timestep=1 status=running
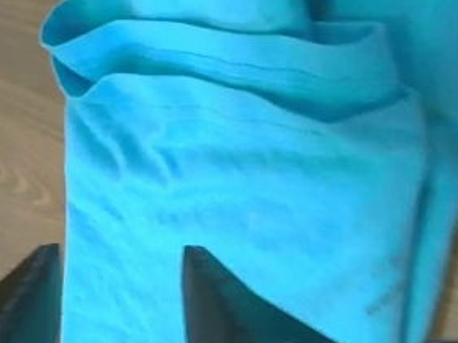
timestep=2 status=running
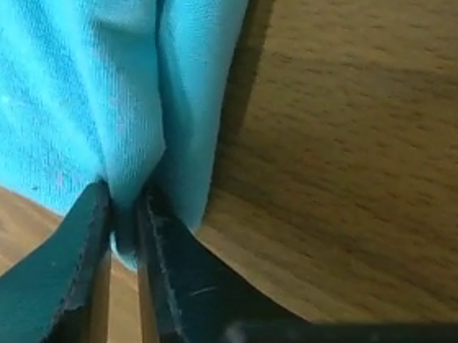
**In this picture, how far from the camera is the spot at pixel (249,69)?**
14.3 centimetres

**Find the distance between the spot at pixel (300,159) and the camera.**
14.0 centimetres

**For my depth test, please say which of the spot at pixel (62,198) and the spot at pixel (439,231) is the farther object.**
the spot at pixel (62,198)

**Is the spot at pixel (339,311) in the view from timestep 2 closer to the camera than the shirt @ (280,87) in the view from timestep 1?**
yes

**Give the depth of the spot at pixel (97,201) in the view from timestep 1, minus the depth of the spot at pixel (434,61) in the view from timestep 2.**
17.2 centimetres

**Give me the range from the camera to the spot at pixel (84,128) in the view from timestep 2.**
14.7 centimetres

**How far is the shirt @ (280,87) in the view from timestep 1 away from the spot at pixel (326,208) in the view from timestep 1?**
4.2 centimetres

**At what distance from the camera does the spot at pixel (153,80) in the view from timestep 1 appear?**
23.5 centimetres

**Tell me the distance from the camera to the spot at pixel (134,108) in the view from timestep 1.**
25.4 centimetres

